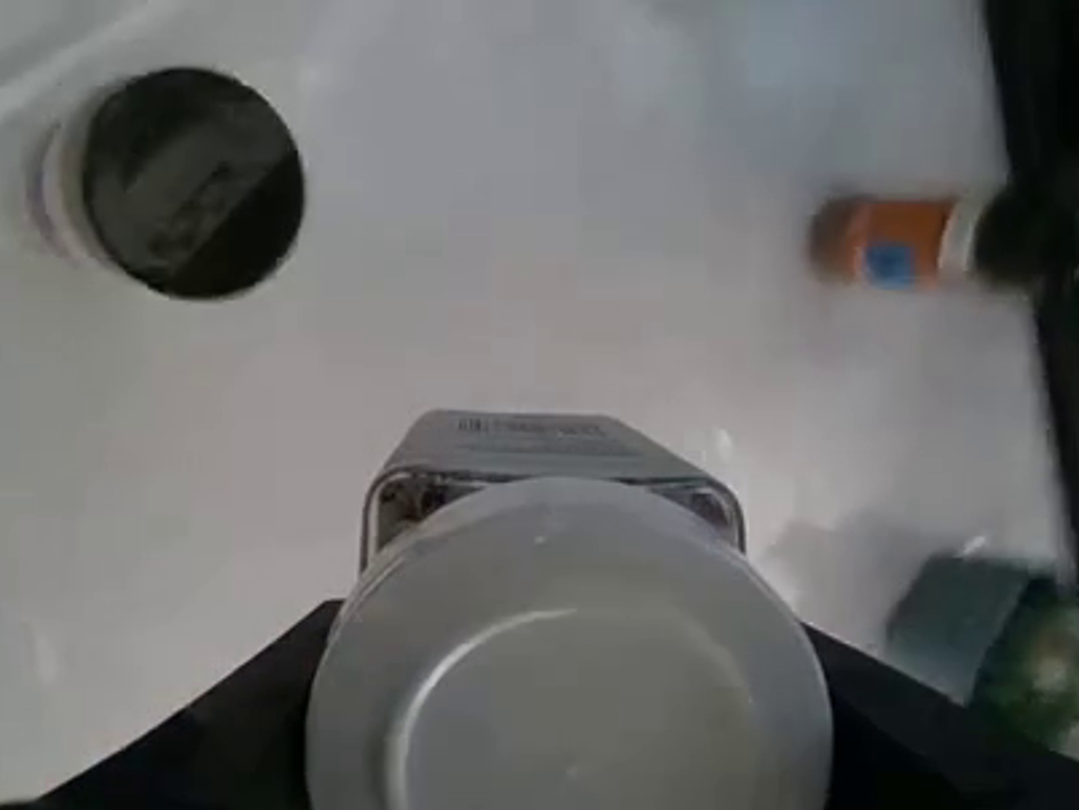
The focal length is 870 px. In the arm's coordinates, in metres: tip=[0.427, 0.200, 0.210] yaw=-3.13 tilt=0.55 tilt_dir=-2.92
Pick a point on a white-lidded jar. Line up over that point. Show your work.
White-lidded jar: at (570, 709)
Going straight down, the gripper lands at: (168, 402)
Gap right in the picture ≈ -0.021 m (measured in the arm's xy plane; from this camera angle, the point appears right of the landing spot)
Gap up in the picture ≈ 0.010 m (measured in the arm's xy plane; from this camera angle, the point appears below the landing spot)
Picture right, in the arm's axes = (cos(yaw), sin(yaw)) = (cos(-3.13), sin(-3.13)) = (-1.000, -0.012)
Picture up, in the arm's axes = (-sin(yaw), cos(yaw)) = (0.012, -1.000)
Move = gap right * picture right + gap up * picture up = -0.021 * (-1.000, -0.012) + 0.010 * (0.012, -1.000) = (0.021, -0.010) m
Goal = tip + move = (0.427, 0.200) + (0.021, -0.010) = (0.448, 0.190) m
Length of the move = sqrt(0.021^2 + (-0.010)^2) = 0.023 m
Lined up already (within 0.02 m)? 0.023 >= 0.02, so no
